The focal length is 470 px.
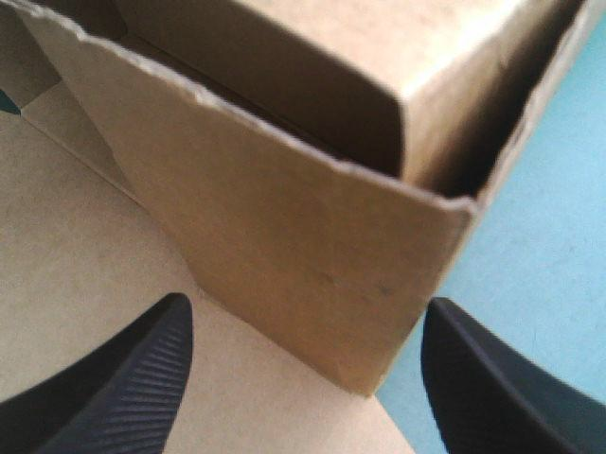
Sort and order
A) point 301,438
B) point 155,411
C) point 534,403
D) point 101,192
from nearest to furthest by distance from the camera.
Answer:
point 534,403 → point 155,411 → point 301,438 → point 101,192

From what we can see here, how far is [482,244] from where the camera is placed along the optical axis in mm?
261

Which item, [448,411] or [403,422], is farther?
[403,422]

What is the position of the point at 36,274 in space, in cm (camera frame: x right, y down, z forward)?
(-14.5, 3.8, 25.8)

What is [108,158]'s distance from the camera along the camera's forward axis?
0.29 m

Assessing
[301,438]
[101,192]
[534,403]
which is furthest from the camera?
[101,192]

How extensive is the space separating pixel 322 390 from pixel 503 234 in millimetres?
132

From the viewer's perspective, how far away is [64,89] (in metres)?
0.32

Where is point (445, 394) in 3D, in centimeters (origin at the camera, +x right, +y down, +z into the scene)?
(3.2, 4.2, 10.5)

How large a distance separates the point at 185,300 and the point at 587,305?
0.22m

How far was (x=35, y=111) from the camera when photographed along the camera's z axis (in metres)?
0.32

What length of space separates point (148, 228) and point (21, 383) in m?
0.10

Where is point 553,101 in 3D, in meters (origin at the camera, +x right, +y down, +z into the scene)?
(0.164, -0.067, 0.308)

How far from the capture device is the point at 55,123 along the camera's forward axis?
30.9 cm

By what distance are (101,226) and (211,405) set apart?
0.394 ft

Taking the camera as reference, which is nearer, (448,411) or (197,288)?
(448,411)

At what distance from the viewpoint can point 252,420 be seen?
0.22 metres

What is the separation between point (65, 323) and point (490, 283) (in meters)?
0.22

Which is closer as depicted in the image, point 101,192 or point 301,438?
point 301,438

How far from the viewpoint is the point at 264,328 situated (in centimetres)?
22.0

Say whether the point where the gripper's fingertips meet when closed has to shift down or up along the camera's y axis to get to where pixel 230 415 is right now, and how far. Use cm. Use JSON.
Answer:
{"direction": "down", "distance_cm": 6.6}

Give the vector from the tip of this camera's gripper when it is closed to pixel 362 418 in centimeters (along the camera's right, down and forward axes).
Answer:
(2.7, 6.7, 9.7)

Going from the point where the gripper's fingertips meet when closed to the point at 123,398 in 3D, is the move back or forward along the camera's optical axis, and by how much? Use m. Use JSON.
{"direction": "back", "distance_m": 0.042}

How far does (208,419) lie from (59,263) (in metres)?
0.12

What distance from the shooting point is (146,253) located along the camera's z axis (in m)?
0.26

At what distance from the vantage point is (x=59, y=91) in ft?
1.06

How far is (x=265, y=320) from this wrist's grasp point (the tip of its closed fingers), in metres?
0.08
